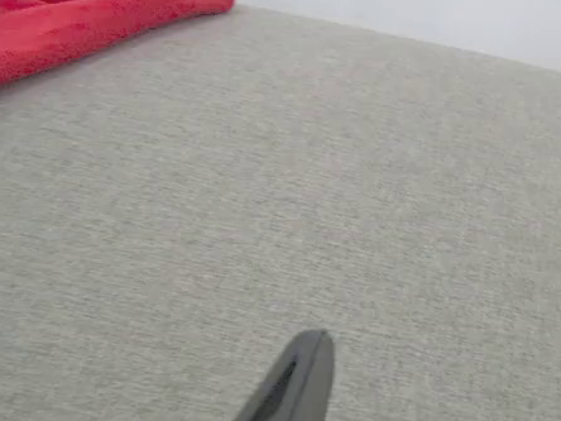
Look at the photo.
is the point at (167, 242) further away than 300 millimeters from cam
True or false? False
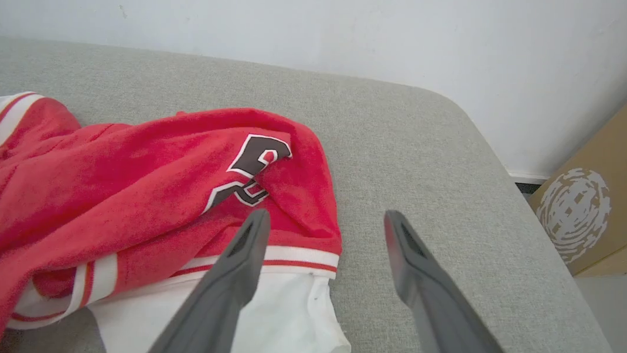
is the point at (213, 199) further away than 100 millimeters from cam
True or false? True
